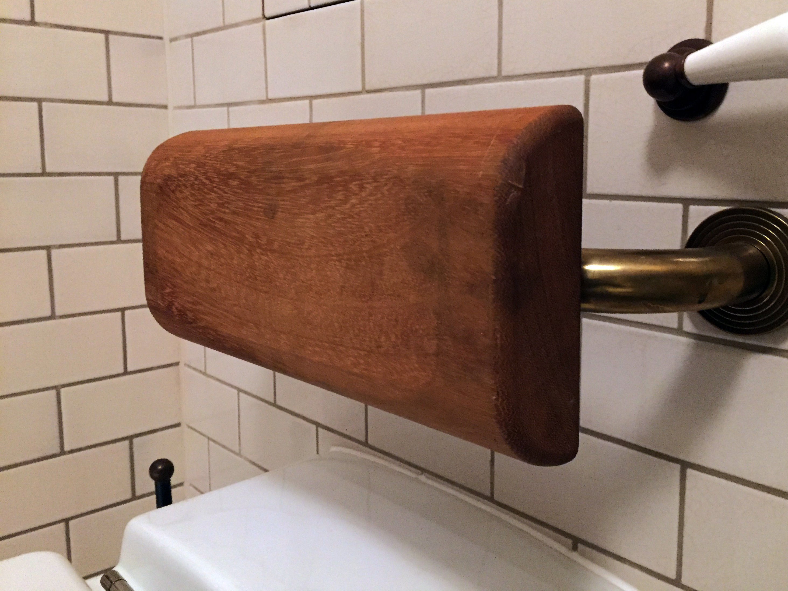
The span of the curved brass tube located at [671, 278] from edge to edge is 1.0 in.
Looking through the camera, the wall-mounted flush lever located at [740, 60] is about 16.4 in away.
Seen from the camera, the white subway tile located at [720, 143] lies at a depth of 19.2 in.
